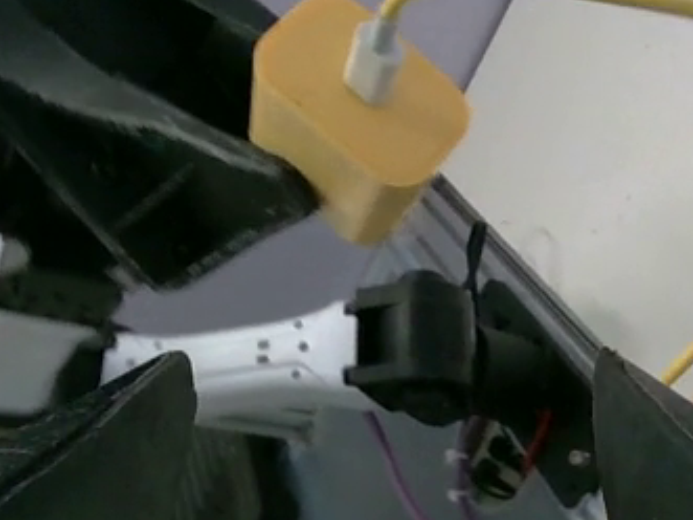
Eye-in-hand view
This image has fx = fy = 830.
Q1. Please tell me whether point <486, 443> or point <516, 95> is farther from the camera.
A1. point <516, 95>

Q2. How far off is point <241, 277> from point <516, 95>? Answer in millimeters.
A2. around 327 mm

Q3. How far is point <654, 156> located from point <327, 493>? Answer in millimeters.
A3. around 476 mm

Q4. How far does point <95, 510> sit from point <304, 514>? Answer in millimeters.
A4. around 792 mm

